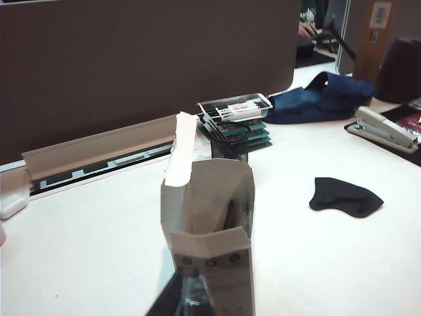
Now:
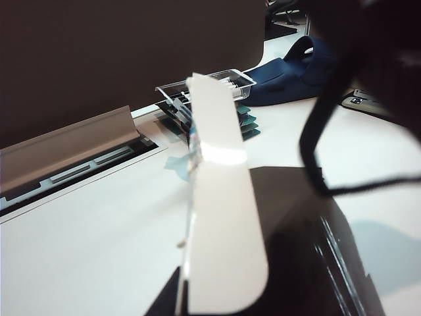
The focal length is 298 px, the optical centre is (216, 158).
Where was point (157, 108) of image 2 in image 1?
[198, 118]
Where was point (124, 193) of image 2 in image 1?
[162, 176]
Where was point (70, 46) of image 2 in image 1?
[140, 70]
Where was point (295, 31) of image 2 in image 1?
[333, 59]
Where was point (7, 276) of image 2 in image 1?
[83, 215]
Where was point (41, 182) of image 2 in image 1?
[108, 163]
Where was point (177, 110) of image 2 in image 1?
[205, 122]
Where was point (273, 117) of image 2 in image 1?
[287, 134]
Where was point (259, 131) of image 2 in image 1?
[271, 144]
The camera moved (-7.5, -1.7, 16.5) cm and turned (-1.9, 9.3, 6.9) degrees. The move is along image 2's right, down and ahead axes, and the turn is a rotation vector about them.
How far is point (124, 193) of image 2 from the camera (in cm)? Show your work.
In image 1: (162, 176)
Lens distortion: small
Without the rotation = (162, 176) rotated by (1.9, -9.3, -6.9) degrees = (112, 176)
Disparity in y = 176 - 193 = -17 px
Pixels from centre = 176 - 158 = 18 px
Depth = (focal length · move down - pixels from centre · move ahead) / disparity = (298 · (-1.7) - 18 · 16.5) / (-17) = (-506.6 - 297) / (-17) = -803.6 / (-17) = 47.3 cm
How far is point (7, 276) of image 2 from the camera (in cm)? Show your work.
In image 1: (83, 215)
Lens distortion: small
Without the rotation = (83, 215) rotated by (1.9, -9.3, -6.9) degrees = (29, 229)
Disparity in y = 229 - 276 = -47 px
Pixels from centre = 229 - 158 = 71 px
Depth = (focal length · move down - pixels from centre · move ahead) / disparity = (298 · (-1.7) - 71 · 16.5) / (-47) = (-506.6 - 1171.5) / (-47) = -1678.1 / (-47) = 35.7 cm
